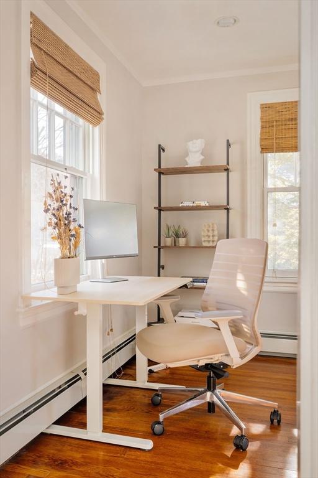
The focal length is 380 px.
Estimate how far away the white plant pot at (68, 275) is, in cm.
200.2
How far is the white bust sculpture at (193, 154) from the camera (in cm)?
361.3
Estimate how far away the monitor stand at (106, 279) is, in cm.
260.9
